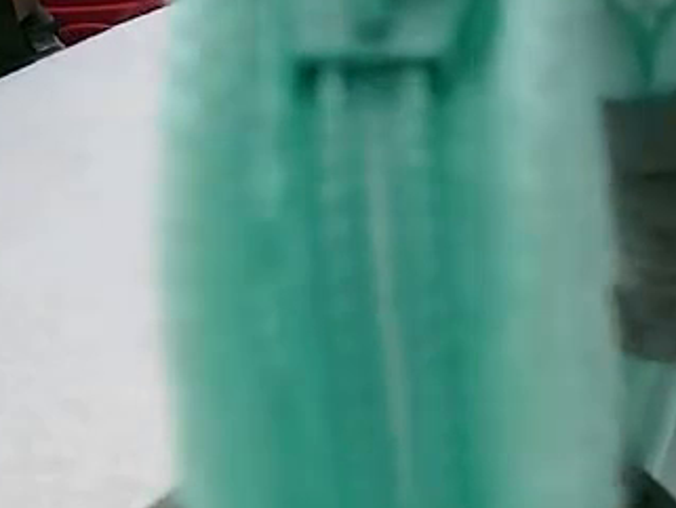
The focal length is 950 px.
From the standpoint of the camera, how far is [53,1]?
1128mm

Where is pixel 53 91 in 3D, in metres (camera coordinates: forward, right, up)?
(0.440, -0.129, 0.074)

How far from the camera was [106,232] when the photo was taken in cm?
36.3

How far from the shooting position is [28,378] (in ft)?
1.031

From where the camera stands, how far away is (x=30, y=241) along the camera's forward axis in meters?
0.365

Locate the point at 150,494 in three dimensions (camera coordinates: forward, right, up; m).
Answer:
(0.275, -0.054, -0.069)

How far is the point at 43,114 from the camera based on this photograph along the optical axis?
0.426 m

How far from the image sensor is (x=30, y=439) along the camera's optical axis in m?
0.296

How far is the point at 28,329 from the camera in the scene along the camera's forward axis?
13.01 inches

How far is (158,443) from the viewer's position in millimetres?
288
